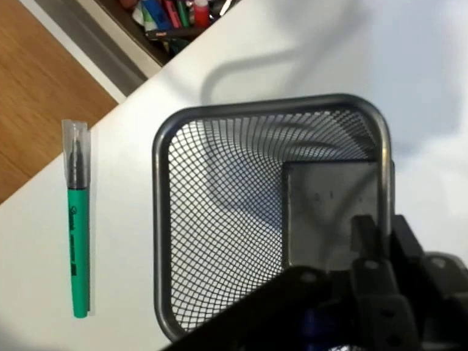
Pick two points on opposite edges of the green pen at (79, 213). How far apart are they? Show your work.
Actual span ~ 13.1 cm
Edges: (75, 121), (84, 317)
Span in pixels = sqrt((84 - 75)**2 + (317 - 121)**2) = 196 px
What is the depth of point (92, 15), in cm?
60.0
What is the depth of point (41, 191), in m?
0.28
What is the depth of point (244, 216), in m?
0.26
